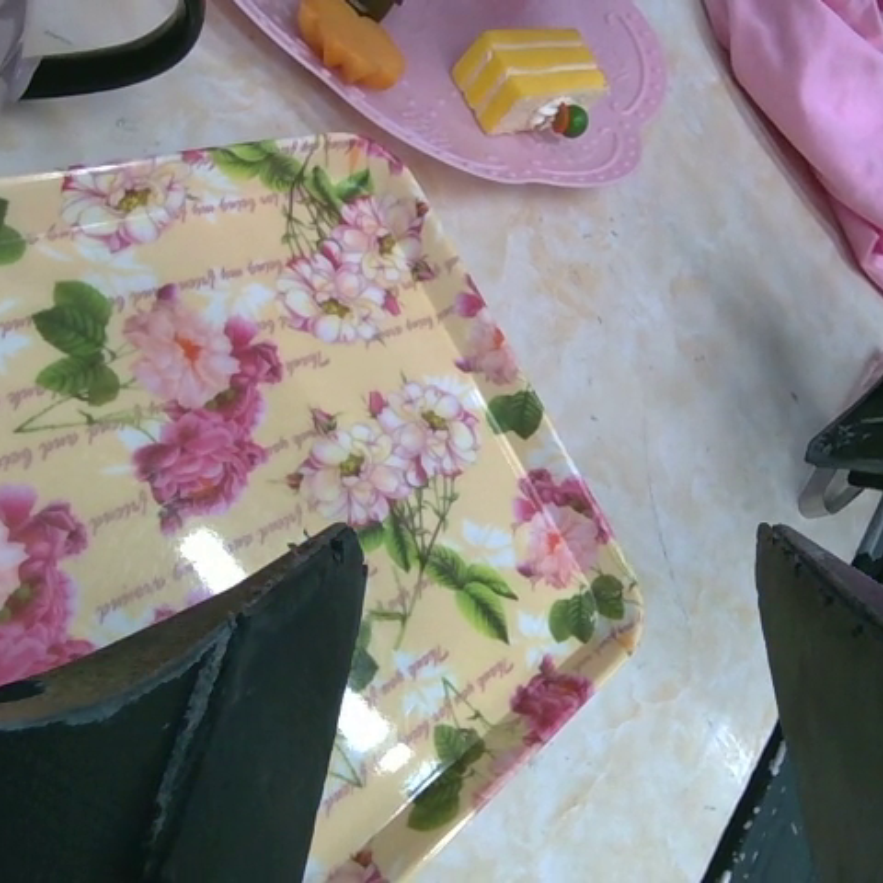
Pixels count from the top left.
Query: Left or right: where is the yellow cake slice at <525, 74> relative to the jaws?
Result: To center on the yellow cake slice at <525, 74>, the arm must translate left.
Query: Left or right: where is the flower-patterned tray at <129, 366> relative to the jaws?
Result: To center on the flower-patterned tray at <129, 366>, the arm must translate left.
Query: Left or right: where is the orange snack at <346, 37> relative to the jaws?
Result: To center on the orange snack at <346, 37>, the arm must translate left.
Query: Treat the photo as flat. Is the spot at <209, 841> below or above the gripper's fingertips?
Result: In the photo, the spot at <209, 841> is below the gripper's fingertips.
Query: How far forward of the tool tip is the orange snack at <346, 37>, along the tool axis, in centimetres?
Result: Ignoring sideways offset, the orange snack at <346, 37> is ahead of the fingertips along the gripper's pointing direction by 22.1 cm.
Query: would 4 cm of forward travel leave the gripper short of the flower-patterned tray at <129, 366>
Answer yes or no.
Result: yes
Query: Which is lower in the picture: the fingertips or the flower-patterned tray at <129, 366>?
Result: In the picture, the fingertips appear lower than the flower-patterned tray at <129, 366>.
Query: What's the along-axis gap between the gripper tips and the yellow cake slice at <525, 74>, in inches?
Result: Along the gripper's pointing direction, the yellow cake slice at <525, 74> lies ahead of the fingertips by 9.8 in.
